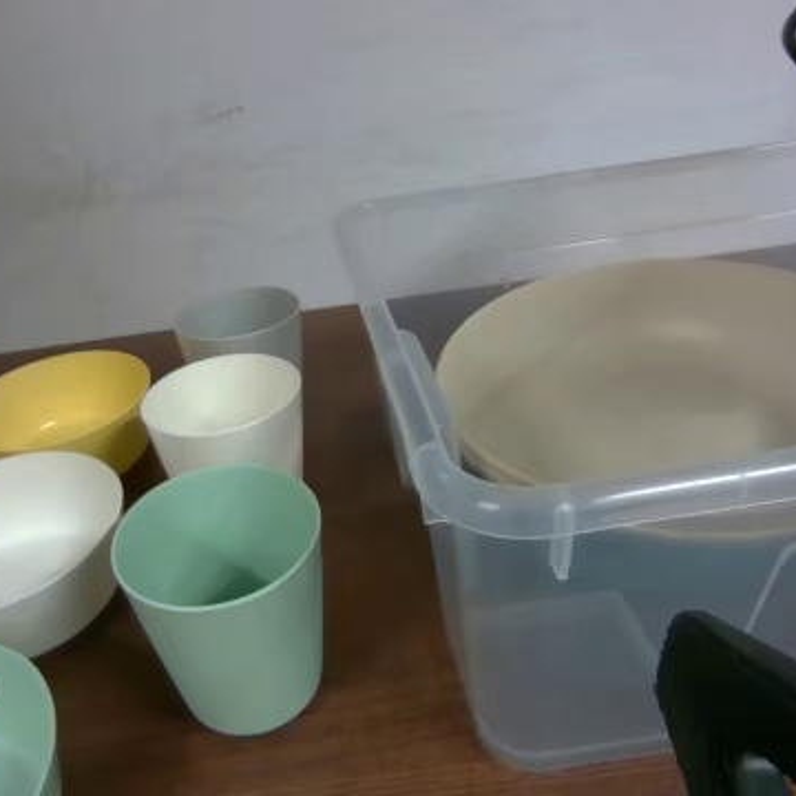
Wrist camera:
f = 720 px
<question>Turning the photo upside down by spinning it 180 degrees, on which side would the green cup at 217,545 appear, right or left?</question>
<answer>right</answer>
<question>If this photo were flipped vertically, which side would the green cup at 217,545 be on, right or left?</question>
<answer>left</answer>
